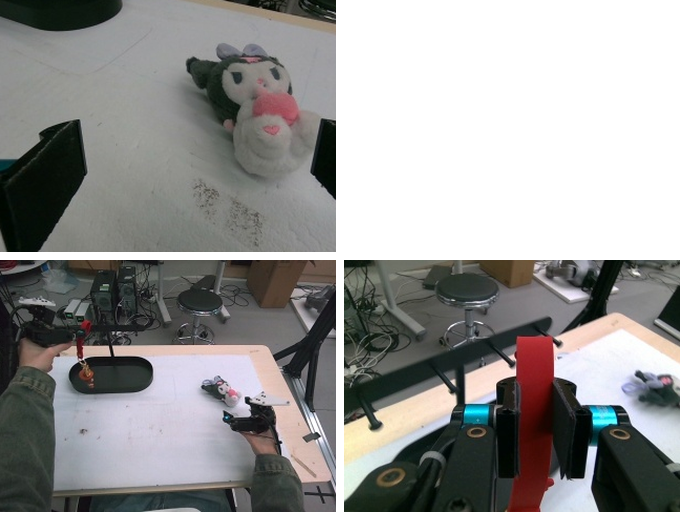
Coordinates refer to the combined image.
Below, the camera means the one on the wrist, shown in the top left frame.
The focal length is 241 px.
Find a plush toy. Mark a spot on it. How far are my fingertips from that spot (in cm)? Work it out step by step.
Where the fingertips would meet: at (191, 133), depth ≈ 11.2 cm
Plush toy: at (253, 107), depth ≈ 15.3 cm
Forward = object depth − fingertip depth = 15.3 − 11.2 = 4.1 cm
Right of the fingertips ≈ 4.3 cm
Down from the fingertips ≈ -1.4 cm
Distance = √(forward² + right² + down²) = √(4.1² + 4.3² + (-1.4)²) = 6.1 cm
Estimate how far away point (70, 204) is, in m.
0.159
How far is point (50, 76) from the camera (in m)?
0.257
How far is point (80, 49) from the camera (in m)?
0.295
